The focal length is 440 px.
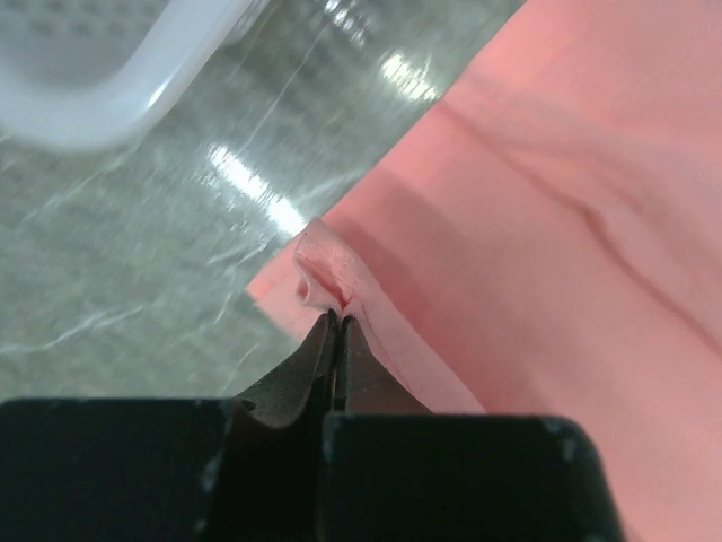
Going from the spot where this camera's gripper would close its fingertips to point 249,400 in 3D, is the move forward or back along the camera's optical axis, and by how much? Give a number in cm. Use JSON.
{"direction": "back", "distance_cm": 7.1}

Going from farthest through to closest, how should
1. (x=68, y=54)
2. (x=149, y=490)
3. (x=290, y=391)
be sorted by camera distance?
(x=68, y=54), (x=290, y=391), (x=149, y=490)

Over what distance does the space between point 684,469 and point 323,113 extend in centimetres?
26.3

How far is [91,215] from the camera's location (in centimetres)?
22.9

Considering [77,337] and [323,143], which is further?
[77,337]

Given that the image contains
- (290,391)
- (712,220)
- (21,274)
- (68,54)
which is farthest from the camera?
(21,274)

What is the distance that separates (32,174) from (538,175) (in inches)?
9.89

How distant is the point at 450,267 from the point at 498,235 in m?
0.03

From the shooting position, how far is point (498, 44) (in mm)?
183

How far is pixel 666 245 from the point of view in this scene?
0.20 m

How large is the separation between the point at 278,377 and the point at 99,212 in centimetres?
18.8

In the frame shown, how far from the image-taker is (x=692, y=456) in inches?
9.12

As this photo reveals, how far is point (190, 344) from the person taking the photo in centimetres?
24.6

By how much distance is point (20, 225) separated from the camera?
23.5cm

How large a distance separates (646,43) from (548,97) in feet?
0.14

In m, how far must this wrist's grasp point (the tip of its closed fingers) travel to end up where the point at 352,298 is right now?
0.02

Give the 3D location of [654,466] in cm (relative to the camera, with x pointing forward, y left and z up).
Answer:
(23.6, -16.0, -10.4)

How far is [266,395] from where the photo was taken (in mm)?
81

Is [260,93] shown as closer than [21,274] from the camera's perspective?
Yes

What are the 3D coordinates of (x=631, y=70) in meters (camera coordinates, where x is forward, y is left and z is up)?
(0.181, -0.112, 0.084)

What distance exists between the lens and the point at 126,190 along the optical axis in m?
0.22

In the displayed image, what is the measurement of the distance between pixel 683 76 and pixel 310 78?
155mm

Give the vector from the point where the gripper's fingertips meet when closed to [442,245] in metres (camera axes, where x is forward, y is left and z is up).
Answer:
(0.063, -0.046, 0.031)

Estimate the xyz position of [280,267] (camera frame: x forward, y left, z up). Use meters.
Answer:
(0.225, 0.040, 0.003)

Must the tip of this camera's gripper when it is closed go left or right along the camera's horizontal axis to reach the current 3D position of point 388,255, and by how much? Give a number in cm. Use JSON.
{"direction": "right", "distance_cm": 2.0}

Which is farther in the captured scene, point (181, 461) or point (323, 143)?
point (323, 143)

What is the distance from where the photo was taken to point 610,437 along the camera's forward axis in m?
0.23
